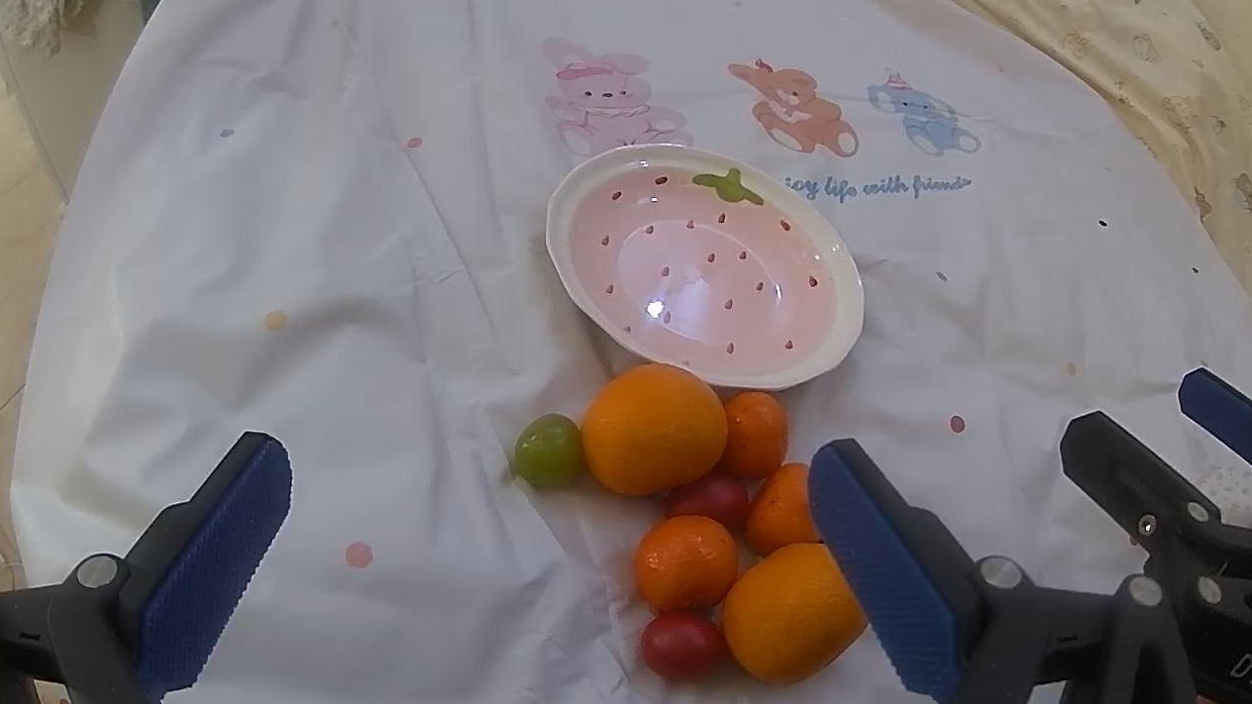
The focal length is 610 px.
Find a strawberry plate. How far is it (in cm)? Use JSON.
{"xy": [573, 216], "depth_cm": 36.4}
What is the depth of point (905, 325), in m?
0.347
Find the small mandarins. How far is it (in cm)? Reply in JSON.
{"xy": [685, 562], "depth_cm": 21.6}
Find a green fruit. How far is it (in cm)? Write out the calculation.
Pixel: (549, 450)
Edge pixels: (513, 452), (583, 452)
Size in the image = 583 - 513 = 70 px
True size ≈ 3.0 cm
Distance from the camera = focal length · true size / size in the image = 610 · 3.0 / 70 = 26.1 cm
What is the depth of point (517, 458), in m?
0.254
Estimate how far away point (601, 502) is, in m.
0.255
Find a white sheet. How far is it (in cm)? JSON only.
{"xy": [345, 184], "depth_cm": 35.3}
